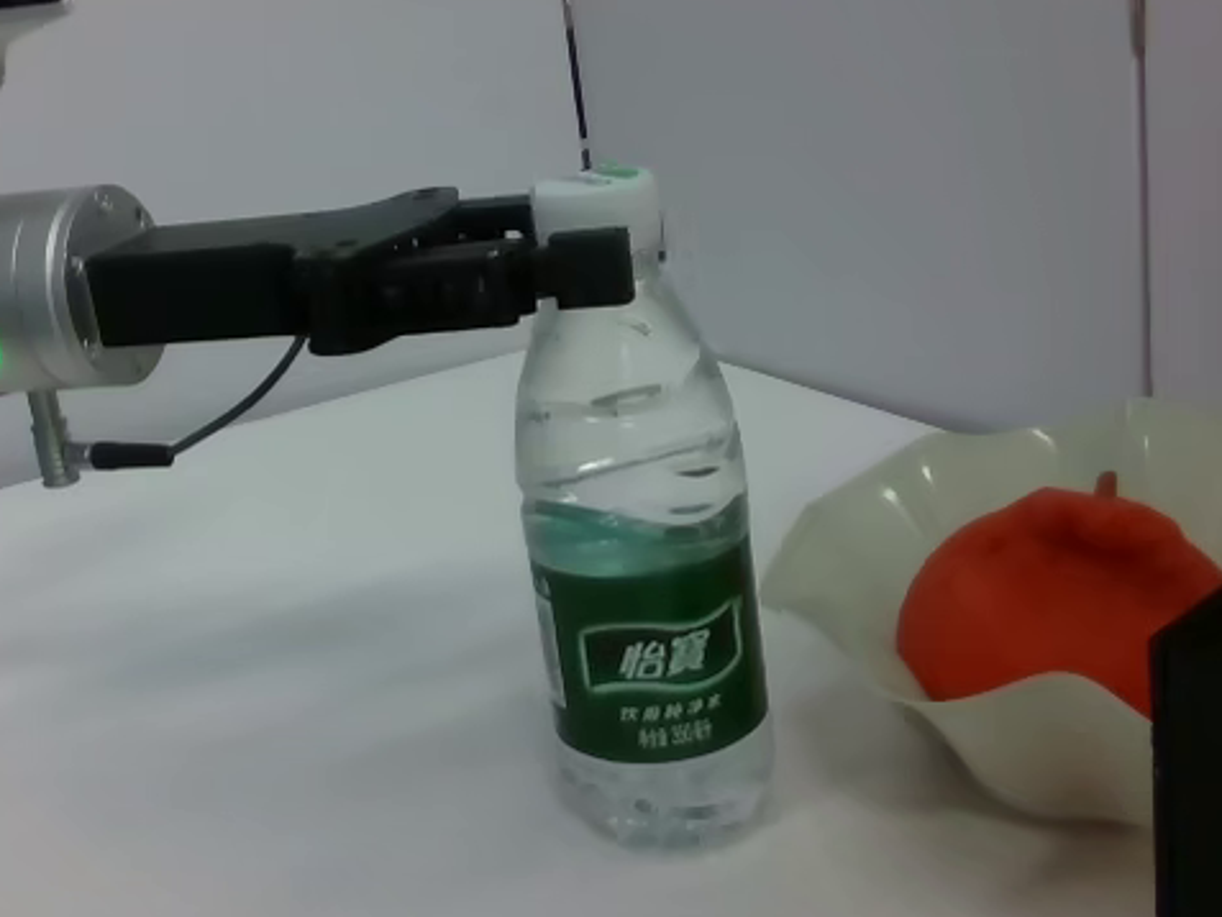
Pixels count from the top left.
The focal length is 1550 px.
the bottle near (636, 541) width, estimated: 6cm.
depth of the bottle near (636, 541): 39cm.
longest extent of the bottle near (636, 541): 18cm.
